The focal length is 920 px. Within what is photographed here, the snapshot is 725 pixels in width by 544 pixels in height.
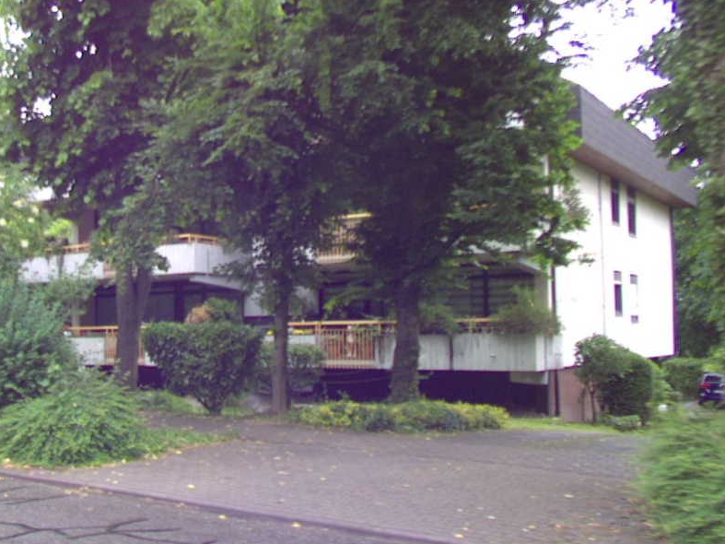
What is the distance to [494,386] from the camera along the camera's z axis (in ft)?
86.6

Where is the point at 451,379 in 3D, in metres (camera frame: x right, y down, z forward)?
(2.36, 2.92, 26.88)

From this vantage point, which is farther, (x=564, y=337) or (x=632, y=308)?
(x=632, y=308)

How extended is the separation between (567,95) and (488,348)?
26.7 ft

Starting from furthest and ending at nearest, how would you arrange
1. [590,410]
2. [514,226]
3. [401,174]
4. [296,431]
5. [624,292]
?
1. [624,292]
2. [590,410]
3. [514,226]
4. [401,174]
5. [296,431]

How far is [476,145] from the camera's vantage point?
13842 mm

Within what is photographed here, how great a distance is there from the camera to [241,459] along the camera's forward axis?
1054 centimetres

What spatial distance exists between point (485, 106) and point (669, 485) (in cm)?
699

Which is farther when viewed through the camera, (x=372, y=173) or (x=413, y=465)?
(x=372, y=173)

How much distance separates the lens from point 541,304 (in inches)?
899

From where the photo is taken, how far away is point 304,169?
1421 cm

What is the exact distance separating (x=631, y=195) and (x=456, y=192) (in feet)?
69.2

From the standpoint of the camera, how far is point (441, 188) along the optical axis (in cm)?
1566

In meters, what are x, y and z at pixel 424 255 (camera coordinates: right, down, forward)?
(0.95, -0.26, 15.98)

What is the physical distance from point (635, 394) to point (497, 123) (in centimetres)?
1217

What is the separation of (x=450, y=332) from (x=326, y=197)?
9980 mm

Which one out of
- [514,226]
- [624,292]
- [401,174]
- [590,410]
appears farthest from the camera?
[624,292]

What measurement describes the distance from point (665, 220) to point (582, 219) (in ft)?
76.5

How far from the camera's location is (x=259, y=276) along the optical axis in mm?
14474

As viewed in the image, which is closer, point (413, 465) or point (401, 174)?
point (413, 465)

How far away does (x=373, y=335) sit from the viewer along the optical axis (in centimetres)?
2463

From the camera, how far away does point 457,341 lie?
23.4m

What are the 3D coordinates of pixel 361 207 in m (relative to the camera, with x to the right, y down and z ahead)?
(-0.06, -1.10, 16.82)
